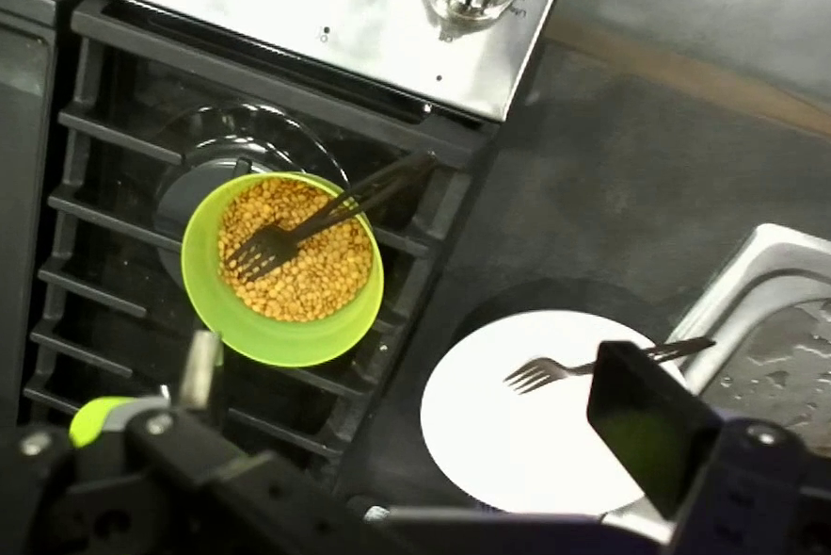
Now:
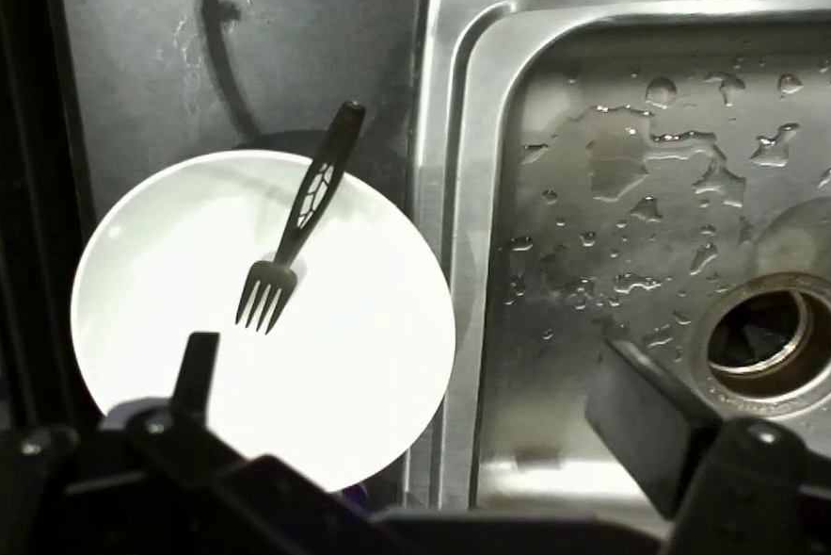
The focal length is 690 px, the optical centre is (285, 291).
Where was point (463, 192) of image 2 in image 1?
[701, 361]
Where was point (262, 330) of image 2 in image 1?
[518, 391]
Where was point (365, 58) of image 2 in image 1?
[684, 260]
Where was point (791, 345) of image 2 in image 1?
hidden
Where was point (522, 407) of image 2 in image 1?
hidden
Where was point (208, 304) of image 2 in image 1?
[501, 371]
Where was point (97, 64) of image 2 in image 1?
[500, 192]
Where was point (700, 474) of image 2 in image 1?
on the gripper
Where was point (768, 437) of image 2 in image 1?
on the gripper
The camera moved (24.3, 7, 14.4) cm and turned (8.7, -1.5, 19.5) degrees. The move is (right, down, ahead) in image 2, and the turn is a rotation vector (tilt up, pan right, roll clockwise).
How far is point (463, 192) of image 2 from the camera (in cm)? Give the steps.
In image 1: (701, 361)
Lens distortion: small
With the camera's turn undone = (701, 361) rotated by (-8.7, 1.5, -19.5) degrees = (748, 317)
Parallax in x = 748 - 463 = 285 px
Pixels from centre = 748 - 285 = 463 px
Depth = (focal length * move right - pixels from centre * move ahead) / parallax = (690 * 24.3 - 463 * 14.4) / 285 = (16767 - 6667.2) / 285 = 10099.8 / 285 = 35.4 cm
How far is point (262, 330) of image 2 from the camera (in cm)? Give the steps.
In image 1: (518, 391)
Lens distortion: small
With the camera's turn undone = (518, 391) rotated by (-8.7, 1.5, -19.5) degrees = (583, 410)
Parallax in x = 583 - 262 = 321 px
Pixels from centre = 583 - 285 = 298 px
Depth = (focal length * move right - pixels from centre * move ahead) / parallax = (690 * 24.3 - 298 * 14.4) / 321 = (16767 - 4291.2) / 321 = 12475.8 / 321 = 38.9 cm
